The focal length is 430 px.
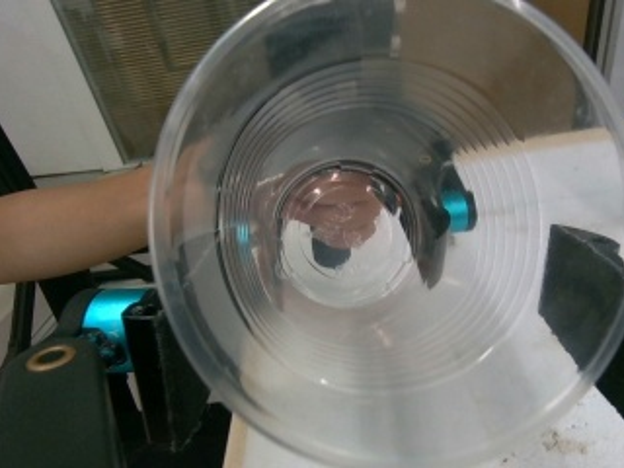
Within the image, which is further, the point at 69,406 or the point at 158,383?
the point at 158,383

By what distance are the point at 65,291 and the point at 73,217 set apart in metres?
0.179

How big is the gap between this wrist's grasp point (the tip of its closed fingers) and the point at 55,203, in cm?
38.7

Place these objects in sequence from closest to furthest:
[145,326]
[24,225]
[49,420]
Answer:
[49,420] → [145,326] → [24,225]

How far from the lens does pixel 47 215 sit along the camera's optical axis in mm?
401

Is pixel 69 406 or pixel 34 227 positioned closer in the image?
pixel 69 406

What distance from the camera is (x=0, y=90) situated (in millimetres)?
2219

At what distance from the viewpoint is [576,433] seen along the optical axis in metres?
0.216

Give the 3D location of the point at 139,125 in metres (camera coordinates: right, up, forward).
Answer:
(-0.972, 0.615, 2.485)

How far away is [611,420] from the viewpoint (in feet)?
0.713

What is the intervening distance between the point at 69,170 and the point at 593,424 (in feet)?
9.126

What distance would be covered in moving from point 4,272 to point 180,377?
1.373 ft

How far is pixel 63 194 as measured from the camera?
40.9cm

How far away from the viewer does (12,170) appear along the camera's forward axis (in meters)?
1.311

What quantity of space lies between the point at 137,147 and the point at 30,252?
2326mm

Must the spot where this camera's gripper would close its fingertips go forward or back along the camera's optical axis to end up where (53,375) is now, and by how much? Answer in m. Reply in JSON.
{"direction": "back", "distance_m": 0.050}

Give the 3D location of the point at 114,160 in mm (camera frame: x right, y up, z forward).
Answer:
(-1140, 424, 2549)

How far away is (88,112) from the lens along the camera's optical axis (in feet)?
7.900

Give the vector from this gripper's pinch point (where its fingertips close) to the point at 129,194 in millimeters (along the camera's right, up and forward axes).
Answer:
(-184, 43, 291)

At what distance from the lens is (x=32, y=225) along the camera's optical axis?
15.71 inches

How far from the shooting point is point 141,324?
0.251ft

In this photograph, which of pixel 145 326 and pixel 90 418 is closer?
pixel 90 418

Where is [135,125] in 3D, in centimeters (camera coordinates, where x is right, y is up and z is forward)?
(-99.4, 61.5, 248.6)

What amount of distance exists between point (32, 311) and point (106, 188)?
1224 millimetres

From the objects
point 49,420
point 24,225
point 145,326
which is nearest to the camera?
point 49,420

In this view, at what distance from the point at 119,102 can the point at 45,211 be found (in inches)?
90.32

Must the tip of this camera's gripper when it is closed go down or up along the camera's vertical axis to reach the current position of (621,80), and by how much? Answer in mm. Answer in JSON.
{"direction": "up", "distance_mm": 693}
